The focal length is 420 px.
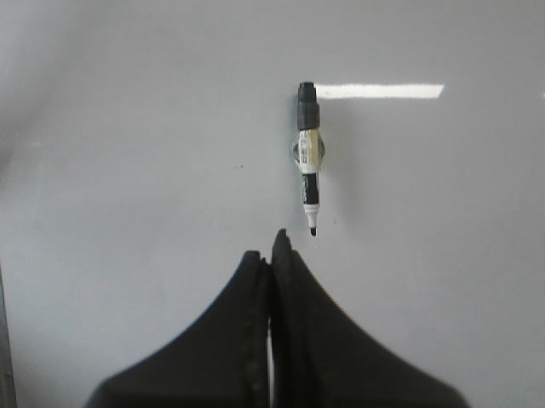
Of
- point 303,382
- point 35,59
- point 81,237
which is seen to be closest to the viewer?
point 303,382

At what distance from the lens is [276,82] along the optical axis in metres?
0.38

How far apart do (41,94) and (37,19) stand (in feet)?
0.21

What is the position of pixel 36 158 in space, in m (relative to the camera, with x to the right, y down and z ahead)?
(-0.218, -0.024, 0.387)

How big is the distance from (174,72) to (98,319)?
0.25 metres

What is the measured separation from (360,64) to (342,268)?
19.2 centimetres

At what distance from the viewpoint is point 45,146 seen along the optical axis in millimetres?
385

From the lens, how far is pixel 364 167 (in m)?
0.39

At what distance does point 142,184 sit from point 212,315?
32.7 centimetres

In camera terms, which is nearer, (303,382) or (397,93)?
(303,382)

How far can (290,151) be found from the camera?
388 millimetres

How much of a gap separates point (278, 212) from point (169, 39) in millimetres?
185

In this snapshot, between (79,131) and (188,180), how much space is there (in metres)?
0.11

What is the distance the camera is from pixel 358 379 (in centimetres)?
6.1

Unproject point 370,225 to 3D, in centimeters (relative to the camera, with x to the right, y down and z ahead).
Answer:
(9.2, 3.9, 39.9)

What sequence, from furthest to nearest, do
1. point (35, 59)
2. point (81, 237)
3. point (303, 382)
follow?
point (81, 237), point (35, 59), point (303, 382)

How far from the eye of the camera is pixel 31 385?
0.42 metres

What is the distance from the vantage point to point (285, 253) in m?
0.12

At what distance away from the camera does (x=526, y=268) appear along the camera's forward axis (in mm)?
406

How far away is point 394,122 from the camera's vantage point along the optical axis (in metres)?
0.38

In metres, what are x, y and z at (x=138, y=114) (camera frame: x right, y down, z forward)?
(-0.123, -0.064, 0.381)

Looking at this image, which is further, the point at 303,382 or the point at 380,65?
the point at 380,65
